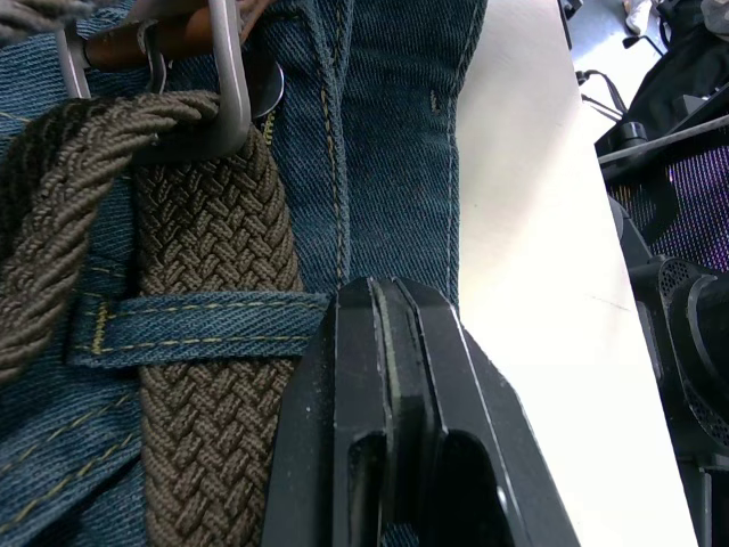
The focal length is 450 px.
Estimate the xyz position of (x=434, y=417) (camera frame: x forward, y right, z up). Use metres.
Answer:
(0.059, 0.009, -0.019)

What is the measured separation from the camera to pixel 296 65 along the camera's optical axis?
10.3 cm

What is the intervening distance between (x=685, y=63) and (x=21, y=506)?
3.537 feet

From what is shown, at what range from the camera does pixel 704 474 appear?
0.894ft

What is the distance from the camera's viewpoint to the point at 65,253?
5.9 centimetres

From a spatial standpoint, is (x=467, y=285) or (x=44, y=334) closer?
(x=44, y=334)

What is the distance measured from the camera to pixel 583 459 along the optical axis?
12.9 cm

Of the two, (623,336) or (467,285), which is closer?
(467,285)

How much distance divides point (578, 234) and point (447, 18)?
0.291 ft

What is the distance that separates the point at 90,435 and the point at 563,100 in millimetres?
211

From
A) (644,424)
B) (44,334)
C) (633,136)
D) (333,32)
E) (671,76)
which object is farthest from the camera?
(671,76)

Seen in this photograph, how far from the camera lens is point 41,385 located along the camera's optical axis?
0.238ft

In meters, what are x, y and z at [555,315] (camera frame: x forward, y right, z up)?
(0.144, 0.062, -0.013)

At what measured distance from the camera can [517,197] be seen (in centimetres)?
15.7

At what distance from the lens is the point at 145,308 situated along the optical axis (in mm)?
80

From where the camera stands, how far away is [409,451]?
0.061m

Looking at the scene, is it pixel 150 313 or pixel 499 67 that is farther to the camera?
pixel 499 67

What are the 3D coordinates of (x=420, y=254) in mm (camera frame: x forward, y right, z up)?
(117, 15, 5)

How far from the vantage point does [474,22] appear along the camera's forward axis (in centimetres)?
13.9

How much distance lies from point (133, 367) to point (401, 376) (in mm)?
50

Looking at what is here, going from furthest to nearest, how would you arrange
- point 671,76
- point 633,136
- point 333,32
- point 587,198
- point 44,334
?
point 671,76 → point 633,136 → point 587,198 → point 333,32 → point 44,334

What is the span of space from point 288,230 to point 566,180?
0.131m
